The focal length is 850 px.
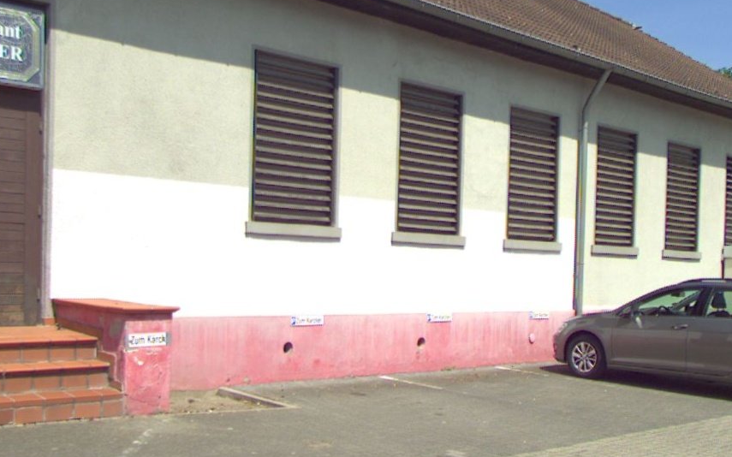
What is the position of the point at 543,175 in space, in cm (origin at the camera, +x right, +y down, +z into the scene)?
(291, -83, 1417)

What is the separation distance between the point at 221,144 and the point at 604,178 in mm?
8131

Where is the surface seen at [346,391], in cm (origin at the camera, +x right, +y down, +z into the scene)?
(-23, 181, 971)

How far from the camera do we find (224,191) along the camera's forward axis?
10.1 metres

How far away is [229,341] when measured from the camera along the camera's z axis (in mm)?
9967

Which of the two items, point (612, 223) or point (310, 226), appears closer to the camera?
point (310, 226)

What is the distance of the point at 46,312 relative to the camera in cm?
859

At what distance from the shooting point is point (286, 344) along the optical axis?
10.6 meters

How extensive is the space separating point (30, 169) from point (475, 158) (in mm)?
6740

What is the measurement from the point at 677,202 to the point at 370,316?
8.61 m

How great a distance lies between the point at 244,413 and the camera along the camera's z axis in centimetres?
785

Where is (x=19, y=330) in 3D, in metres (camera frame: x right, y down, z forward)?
(-3.30, 0.93, 7.93)

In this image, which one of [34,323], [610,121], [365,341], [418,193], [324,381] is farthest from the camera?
[610,121]

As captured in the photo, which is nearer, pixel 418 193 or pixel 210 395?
pixel 210 395

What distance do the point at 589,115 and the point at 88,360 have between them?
32.9 feet

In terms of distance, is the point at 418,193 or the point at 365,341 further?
the point at 418,193

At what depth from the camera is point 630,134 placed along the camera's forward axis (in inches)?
628

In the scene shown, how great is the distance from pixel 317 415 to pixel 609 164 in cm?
940

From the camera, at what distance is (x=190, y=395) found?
9531mm

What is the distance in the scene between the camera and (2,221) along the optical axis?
8.36 m

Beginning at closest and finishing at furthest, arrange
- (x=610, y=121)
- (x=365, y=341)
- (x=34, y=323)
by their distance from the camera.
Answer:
(x=34, y=323)
(x=365, y=341)
(x=610, y=121)

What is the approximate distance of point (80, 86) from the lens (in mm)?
8912

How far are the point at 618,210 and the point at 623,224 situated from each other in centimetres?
28
